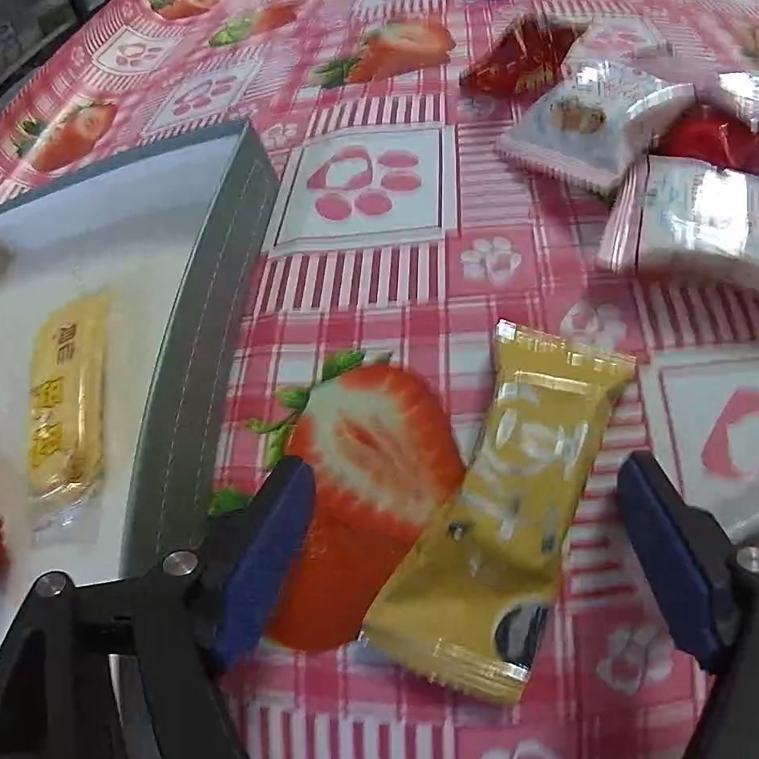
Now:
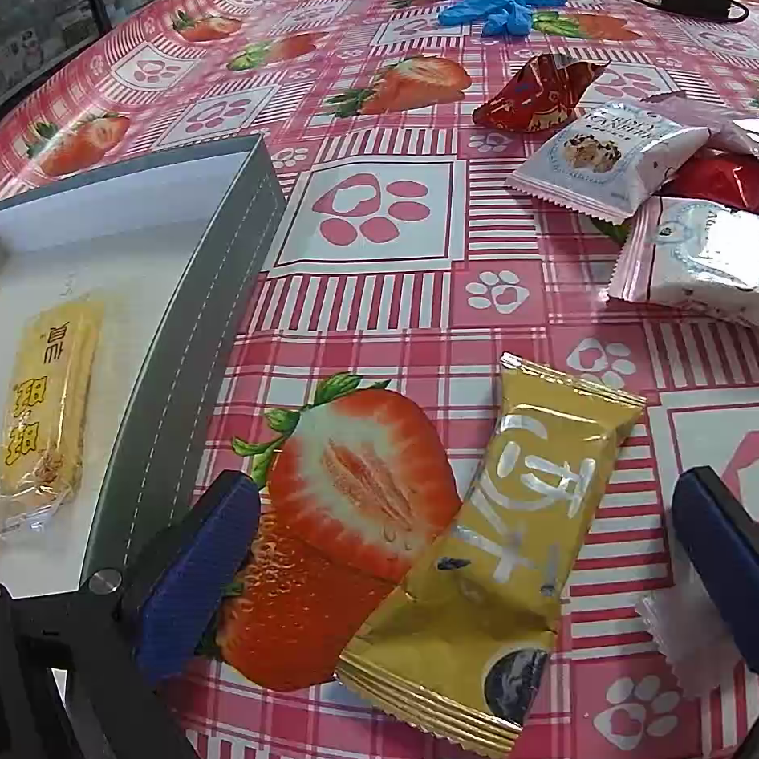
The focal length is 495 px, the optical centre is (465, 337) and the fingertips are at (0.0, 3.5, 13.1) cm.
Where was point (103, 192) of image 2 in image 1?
[98, 187]
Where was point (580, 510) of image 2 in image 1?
[576, 470]
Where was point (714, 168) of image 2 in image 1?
[700, 125]
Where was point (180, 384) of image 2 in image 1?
[193, 374]
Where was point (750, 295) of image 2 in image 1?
[736, 259]
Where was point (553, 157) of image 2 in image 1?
[540, 121]
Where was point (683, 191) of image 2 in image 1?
[670, 149]
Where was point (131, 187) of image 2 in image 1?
[125, 179]
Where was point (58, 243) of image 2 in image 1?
[58, 239]
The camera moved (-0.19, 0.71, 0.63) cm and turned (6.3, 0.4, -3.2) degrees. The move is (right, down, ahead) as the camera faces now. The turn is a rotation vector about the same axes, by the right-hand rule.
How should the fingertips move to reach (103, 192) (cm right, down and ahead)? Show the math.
In image 1: (98, 187)
Lens distortion: too large to triangulate
Estimated depth: about 17.7 cm
Right of the camera: about -16.8 cm
Down from the camera: about -6.7 cm
From the fingertips = (right, down, depth) - fingertips = (-16.8, -6.7, 17.7) - (0.0, 3.5, 13.1) = (-16.8, -10.2, 4.6) cm
Between the fingers? no
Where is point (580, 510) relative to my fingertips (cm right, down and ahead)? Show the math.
In image 1: (576, 470)
Lens distortion: too large to triangulate
Estimated depth: about 10.0 cm
Right of the camera: about 2.5 cm
Down from the camera: about 3.7 cm
From the fingertips = (right, down, depth) - fingertips = (2.5, 3.7, 10.0) - (0.0, 3.5, 13.1) = (2.5, 0.2, -3.1) cm
Between the fingers? maybe
